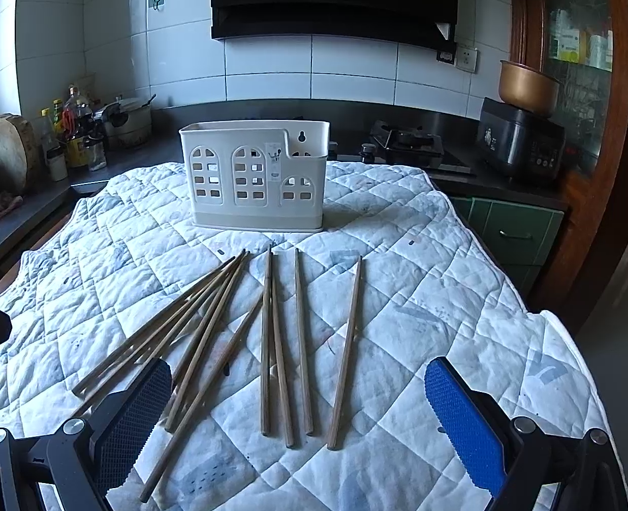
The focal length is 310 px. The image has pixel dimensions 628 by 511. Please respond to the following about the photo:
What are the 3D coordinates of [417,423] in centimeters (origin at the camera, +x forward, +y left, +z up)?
(20.6, -8.2, -12.7)

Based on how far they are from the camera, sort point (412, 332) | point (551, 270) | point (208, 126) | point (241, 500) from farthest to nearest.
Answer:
point (551, 270), point (208, 126), point (412, 332), point (241, 500)

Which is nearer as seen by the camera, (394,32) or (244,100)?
(394,32)

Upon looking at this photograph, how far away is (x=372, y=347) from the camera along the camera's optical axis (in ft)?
0.89

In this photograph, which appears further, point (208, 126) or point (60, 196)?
point (60, 196)

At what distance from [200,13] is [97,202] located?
0.92m

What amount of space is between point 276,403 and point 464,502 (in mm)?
164

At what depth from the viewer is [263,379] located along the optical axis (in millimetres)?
232

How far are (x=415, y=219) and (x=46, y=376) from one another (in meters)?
0.54

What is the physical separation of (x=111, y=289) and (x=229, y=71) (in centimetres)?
105.9

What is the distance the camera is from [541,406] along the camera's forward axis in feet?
0.64

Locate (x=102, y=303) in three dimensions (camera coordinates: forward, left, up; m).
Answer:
(0.296, 0.240, -0.052)

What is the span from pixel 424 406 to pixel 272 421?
0.12m

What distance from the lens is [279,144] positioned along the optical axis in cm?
36.8

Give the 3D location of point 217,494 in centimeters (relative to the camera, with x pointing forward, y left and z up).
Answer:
(15.2, 6.1, -15.5)

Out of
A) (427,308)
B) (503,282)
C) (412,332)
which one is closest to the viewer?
(412,332)

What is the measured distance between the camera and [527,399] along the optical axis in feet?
0.68

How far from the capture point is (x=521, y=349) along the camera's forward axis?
10.11 inches

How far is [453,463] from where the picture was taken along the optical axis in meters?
0.17

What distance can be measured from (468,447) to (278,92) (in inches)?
49.62

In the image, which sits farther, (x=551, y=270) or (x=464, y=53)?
(x=464, y=53)

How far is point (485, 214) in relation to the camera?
0.80m

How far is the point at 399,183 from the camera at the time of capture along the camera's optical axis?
0.61 m
